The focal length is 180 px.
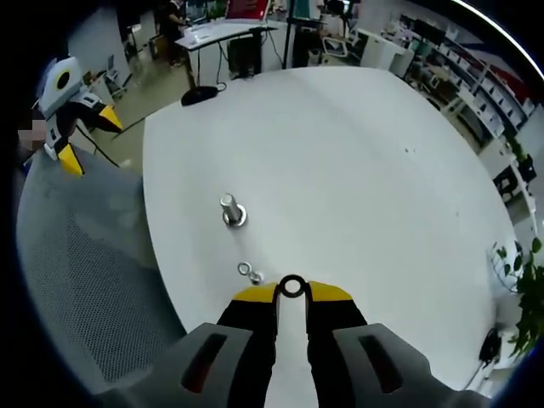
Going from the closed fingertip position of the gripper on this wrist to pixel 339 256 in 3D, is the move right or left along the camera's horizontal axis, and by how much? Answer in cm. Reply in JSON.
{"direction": "right", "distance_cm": 7.0}

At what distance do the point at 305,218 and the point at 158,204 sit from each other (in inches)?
10.26

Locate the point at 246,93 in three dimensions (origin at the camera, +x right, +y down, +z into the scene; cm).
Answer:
(-10.8, -31.0, 42.6)

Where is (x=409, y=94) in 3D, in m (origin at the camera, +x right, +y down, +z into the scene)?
(0.571, -0.505, 0.566)

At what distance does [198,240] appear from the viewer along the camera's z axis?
0.247 m

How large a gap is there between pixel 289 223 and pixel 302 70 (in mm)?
584

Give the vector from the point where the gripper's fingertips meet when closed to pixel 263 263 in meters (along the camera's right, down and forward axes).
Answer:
(-0.041, 0.026, 0.114)

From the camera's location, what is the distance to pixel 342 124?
15.15 inches

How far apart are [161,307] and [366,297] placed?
1.047 ft

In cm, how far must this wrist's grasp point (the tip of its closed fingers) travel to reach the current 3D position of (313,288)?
3.5

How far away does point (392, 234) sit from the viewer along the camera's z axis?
272 millimetres

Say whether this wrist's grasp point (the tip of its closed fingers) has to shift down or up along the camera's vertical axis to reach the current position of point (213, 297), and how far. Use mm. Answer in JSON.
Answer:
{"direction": "down", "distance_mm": 75}

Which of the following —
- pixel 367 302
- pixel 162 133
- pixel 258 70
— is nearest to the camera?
pixel 367 302

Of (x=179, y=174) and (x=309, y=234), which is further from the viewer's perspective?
(x=179, y=174)

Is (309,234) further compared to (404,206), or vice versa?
(404,206)

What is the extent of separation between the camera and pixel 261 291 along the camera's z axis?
0.289 ft

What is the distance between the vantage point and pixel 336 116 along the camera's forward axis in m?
0.397

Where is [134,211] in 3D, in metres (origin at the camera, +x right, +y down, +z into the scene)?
(-0.292, 0.013, 0.260)

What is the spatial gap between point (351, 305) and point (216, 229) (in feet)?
0.754

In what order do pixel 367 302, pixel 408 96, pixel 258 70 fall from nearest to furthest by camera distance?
pixel 367 302 < pixel 408 96 < pixel 258 70

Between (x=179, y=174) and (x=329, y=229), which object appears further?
(x=179, y=174)

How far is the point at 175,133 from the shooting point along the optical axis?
34.7 centimetres

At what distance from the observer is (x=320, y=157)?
1.086 feet

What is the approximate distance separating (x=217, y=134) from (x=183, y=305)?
0.329 m

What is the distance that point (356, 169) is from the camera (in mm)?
325

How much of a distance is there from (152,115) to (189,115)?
16.0cm

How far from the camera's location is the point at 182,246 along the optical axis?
0.791 feet
